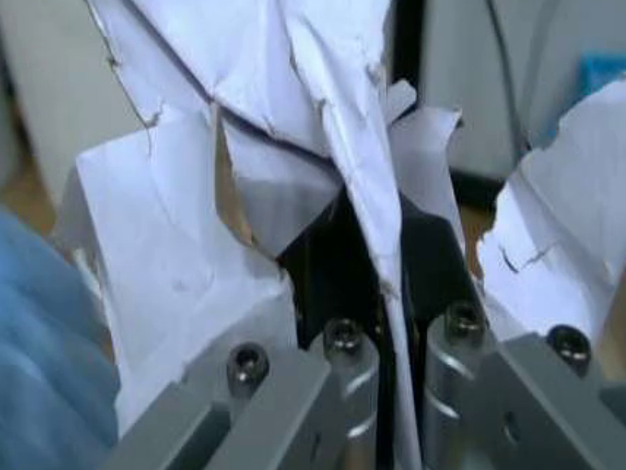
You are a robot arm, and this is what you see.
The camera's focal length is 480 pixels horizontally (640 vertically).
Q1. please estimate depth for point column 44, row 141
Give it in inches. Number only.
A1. 23.9

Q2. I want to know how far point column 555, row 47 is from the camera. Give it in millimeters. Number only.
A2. 777

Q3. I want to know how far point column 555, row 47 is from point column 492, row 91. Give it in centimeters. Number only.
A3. 11.5

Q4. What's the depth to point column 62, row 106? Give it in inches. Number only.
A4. 21.6

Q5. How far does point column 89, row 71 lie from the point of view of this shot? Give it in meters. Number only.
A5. 0.516

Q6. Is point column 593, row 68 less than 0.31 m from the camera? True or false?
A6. false

